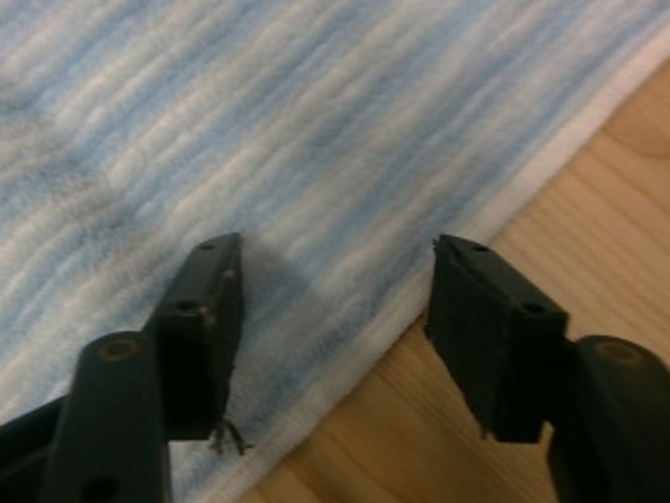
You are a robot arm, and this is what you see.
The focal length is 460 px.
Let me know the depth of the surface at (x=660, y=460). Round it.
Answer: 5cm
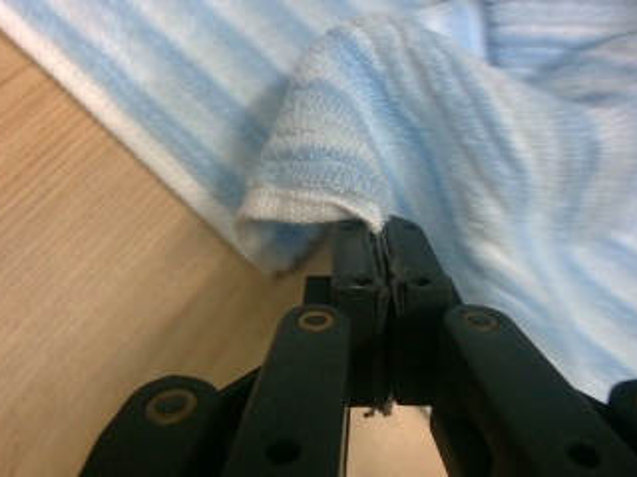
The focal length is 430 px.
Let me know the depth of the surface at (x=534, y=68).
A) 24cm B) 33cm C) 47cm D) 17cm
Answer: D
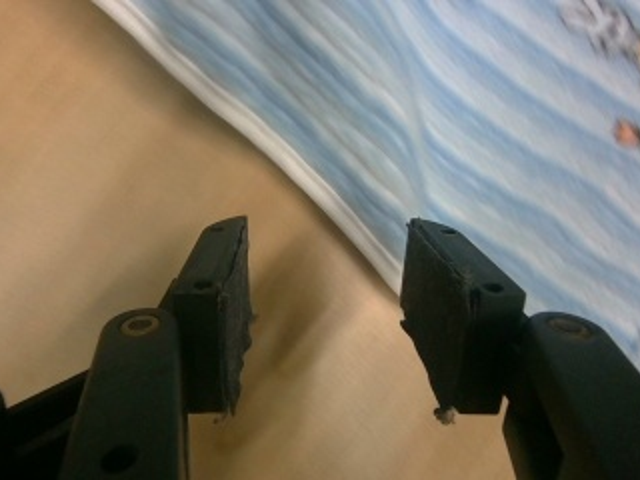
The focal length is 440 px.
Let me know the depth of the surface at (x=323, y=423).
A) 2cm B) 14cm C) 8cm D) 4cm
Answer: B
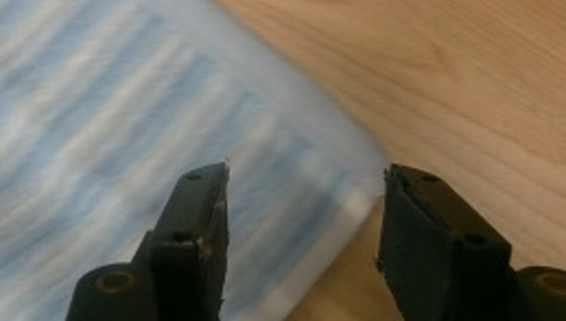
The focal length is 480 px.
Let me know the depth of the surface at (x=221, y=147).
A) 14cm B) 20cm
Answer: A
